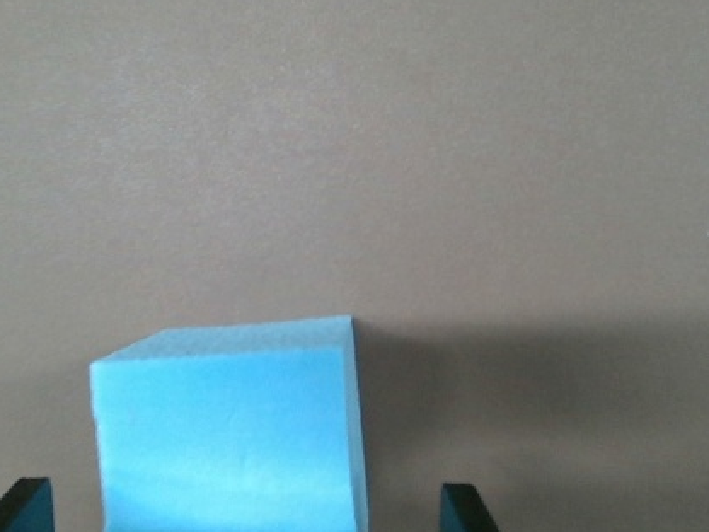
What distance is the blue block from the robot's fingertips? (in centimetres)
3.8 cm
